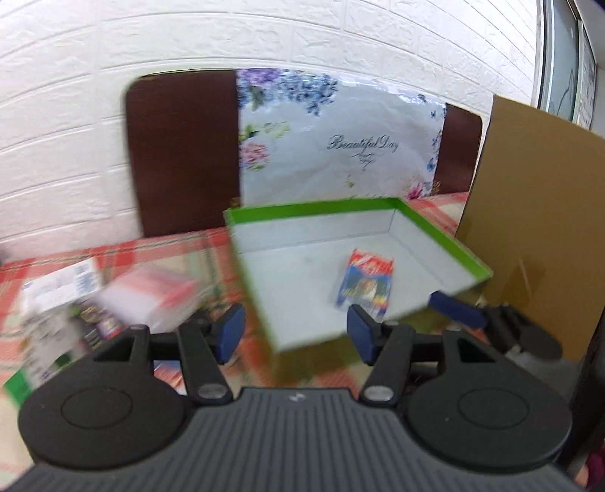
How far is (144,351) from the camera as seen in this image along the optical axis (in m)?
0.076

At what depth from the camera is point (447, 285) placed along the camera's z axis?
0.346 meters

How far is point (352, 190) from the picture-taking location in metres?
0.533

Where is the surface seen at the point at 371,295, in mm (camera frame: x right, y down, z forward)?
(87, 58, 310)

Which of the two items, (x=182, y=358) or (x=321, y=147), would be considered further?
(x=321, y=147)

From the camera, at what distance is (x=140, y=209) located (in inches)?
15.22

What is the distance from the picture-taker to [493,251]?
0.313 m

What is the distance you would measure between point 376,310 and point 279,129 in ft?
0.966

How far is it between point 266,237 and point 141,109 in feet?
0.834

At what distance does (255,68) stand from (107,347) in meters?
0.413

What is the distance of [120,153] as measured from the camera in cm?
34.2

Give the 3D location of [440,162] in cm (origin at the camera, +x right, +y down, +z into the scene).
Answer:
(35.9, -20.1, 60.8)

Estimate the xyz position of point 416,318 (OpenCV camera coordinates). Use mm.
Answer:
(115, 70, 242)

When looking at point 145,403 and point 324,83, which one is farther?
point 324,83

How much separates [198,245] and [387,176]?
39.4 centimetres

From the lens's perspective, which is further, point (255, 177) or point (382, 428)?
point (255, 177)

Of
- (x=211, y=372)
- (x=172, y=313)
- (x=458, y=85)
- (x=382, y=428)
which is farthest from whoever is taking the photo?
(x=458, y=85)

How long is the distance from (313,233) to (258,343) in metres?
0.193

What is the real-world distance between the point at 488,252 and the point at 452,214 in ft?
0.831

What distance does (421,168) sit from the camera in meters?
0.587

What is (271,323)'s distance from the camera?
29.0cm

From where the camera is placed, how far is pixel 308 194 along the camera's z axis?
19.54 inches

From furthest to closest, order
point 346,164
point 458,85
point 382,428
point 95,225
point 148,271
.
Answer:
point 458,85, point 346,164, point 95,225, point 148,271, point 382,428
